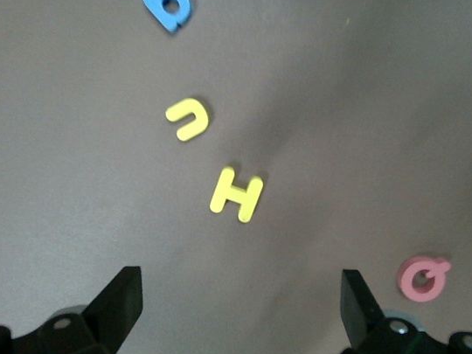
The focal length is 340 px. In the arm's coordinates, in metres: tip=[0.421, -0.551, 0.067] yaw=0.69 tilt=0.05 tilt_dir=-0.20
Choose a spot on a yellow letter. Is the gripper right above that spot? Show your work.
Yellow letter: at (247, 197)
Spot straight below the gripper: (245, 231)
Error right in the image ~ 0.002 m
Error up in the image ~ 0.027 m
Image right, in the arm's axes = (cos(yaw), sin(yaw)) = (cos(0.69), sin(0.69)) = (0.771, 0.637)
Image up, in the arm's axes = (-sin(yaw), cos(yaw)) = (-0.637, 0.771)
Move = error right * image right + error up * image up = 0.002 * (0.771, 0.637) + 0.027 * (-0.637, 0.771) = (-0.016, 0.022) m
Target = tip + move = (0.421, -0.551) + (-0.016, 0.022) = (0.405, -0.529) m
Length of the move = sqrt((-0.016)**2 + 0.022**2) = 0.027 m
Lined up (within 0.02 m)? 0.027 >= 0.02, so no
